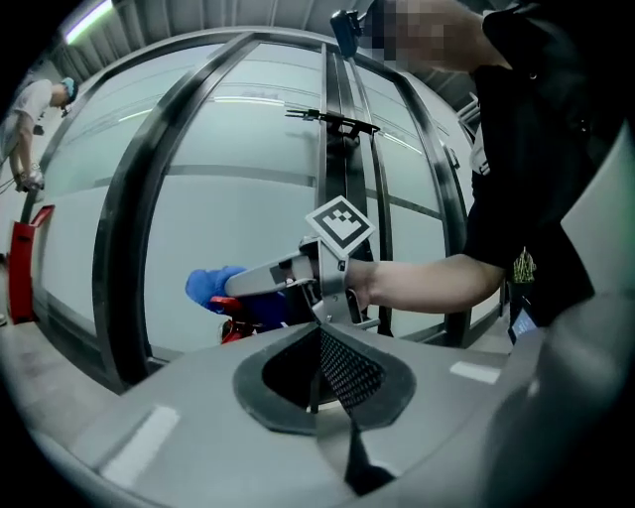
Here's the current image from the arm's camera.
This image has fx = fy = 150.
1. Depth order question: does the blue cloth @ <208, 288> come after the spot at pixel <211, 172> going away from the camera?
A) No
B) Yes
A) No
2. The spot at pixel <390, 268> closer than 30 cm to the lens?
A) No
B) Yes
B) Yes
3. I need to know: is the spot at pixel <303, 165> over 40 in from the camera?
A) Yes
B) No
B) No
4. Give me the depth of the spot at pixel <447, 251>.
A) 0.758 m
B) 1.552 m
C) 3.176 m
A) 0.758 m
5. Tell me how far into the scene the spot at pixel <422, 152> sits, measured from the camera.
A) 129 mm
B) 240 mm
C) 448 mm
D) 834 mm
D) 834 mm
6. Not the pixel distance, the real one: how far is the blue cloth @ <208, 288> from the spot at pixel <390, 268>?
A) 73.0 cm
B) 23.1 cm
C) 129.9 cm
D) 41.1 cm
B) 23.1 cm
